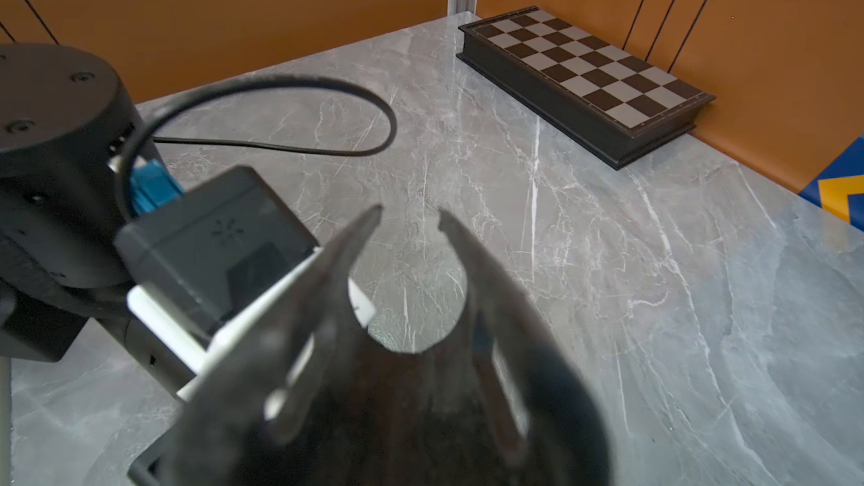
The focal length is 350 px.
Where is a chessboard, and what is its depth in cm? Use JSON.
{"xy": [570, 75], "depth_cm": 43.7}
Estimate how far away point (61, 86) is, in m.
0.109
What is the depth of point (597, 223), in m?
0.348
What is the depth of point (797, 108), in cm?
37.7
